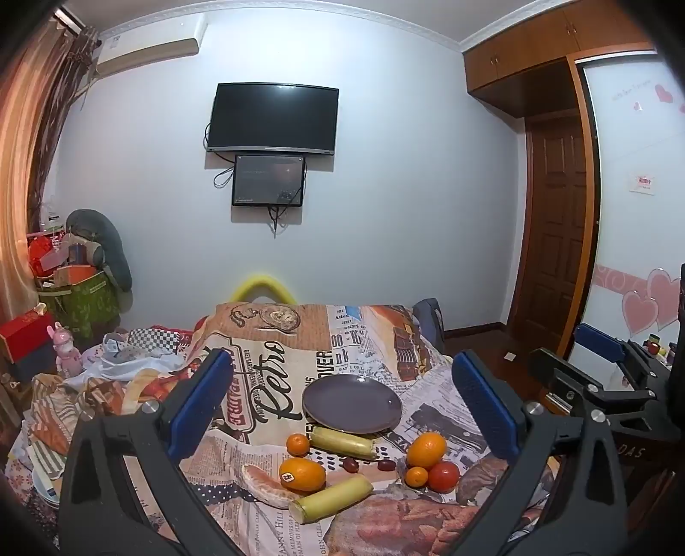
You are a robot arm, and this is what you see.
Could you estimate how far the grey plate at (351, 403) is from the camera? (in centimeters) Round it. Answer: Roughly 48 cm.
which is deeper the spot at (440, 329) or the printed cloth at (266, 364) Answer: The spot at (440, 329), it's more distant.
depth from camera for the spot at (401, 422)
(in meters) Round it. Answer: The depth is 0.44 m.
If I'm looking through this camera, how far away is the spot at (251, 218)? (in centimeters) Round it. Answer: The spot at (251, 218) sits about 141 cm away.
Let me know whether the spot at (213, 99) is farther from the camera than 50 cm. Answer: Yes.
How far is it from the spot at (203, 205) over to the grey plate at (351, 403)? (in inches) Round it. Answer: Straight line: 52 in.
